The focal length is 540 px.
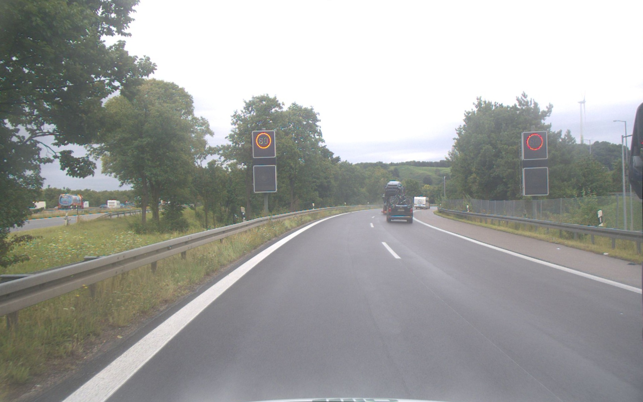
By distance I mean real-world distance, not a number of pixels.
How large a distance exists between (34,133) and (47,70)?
6.48 ft

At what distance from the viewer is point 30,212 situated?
31.6 feet

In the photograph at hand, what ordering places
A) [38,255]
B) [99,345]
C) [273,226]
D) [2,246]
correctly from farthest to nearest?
[273,226] → [38,255] → [2,246] → [99,345]

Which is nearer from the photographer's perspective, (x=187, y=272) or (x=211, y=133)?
(x=187, y=272)

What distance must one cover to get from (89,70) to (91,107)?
0.71 meters

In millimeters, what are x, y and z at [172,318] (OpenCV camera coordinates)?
(-1966, 1468, 6919)

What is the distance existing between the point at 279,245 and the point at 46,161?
849 centimetres

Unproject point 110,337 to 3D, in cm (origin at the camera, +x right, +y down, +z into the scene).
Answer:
(-238, 147, 596)

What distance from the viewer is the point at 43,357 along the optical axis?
4807mm

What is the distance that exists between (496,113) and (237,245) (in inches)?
1923

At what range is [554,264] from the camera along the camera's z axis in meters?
14.2

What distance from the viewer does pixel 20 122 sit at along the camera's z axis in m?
10.4

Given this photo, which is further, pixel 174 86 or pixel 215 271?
pixel 174 86

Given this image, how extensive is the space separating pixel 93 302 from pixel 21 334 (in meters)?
1.94

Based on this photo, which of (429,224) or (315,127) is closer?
(429,224)

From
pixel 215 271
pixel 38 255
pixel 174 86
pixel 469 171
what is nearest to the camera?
pixel 215 271

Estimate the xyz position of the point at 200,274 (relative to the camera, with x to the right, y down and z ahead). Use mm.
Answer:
(-2364, 1370, 10131)

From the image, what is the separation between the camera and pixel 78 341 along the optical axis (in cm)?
555

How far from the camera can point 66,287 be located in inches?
242

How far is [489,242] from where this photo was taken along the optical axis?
2150 centimetres

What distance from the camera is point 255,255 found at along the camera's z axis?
1501cm

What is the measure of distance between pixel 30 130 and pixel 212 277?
475cm

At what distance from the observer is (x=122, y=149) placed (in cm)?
3379
